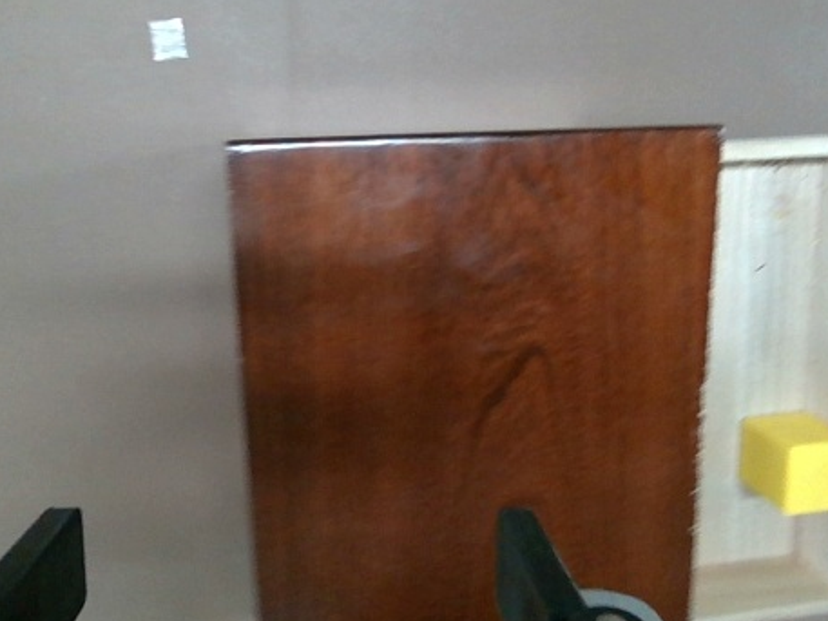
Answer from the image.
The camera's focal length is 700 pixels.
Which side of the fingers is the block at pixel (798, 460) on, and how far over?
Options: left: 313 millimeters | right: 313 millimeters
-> right: 313 millimeters
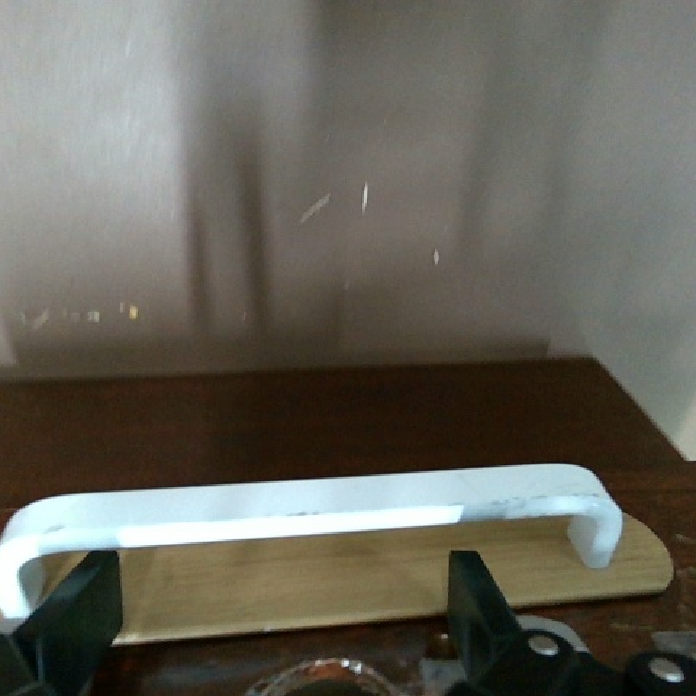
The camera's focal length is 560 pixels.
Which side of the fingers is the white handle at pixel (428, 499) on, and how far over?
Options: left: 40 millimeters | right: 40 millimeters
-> right: 40 millimeters
